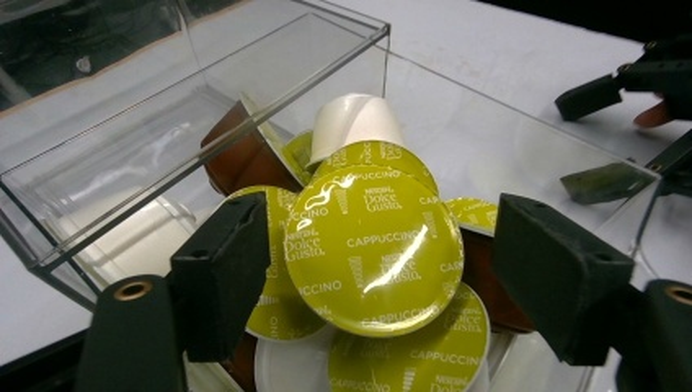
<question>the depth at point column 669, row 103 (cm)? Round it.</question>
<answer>34 centimeters</answer>
